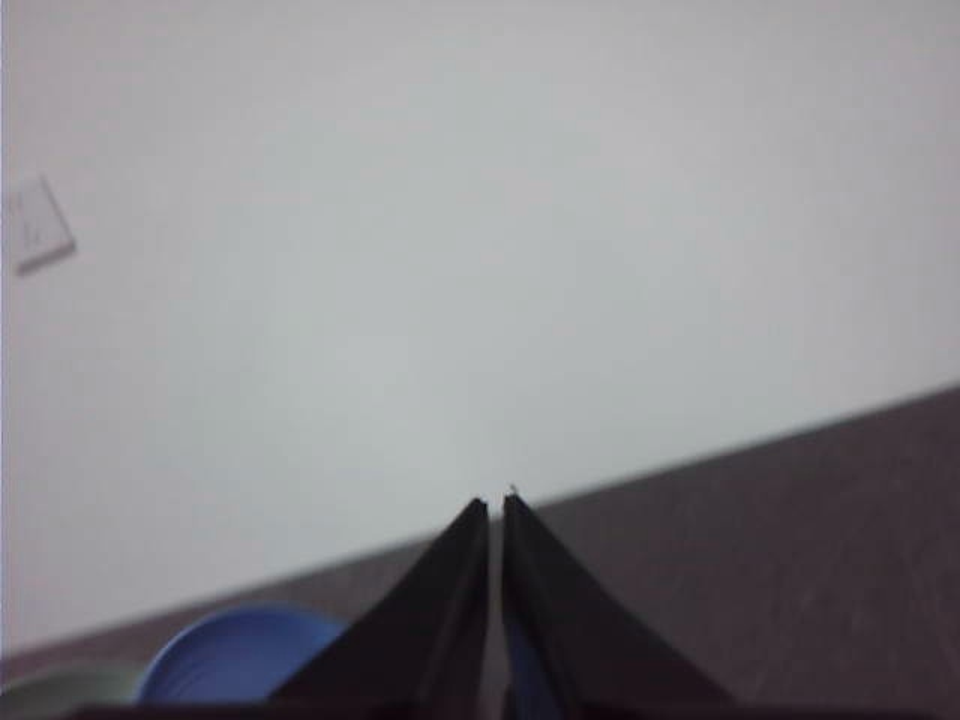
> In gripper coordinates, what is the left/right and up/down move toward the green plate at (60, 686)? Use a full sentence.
It's 10.4 inches left and 10.4 inches down in the gripper's frame.
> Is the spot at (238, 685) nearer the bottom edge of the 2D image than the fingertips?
Yes.
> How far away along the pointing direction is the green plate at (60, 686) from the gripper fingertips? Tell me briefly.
Estimated 8.2 inches.
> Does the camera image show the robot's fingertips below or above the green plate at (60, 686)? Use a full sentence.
The robot's fingertips appear above the green plate at (60, 686) in the camera image.
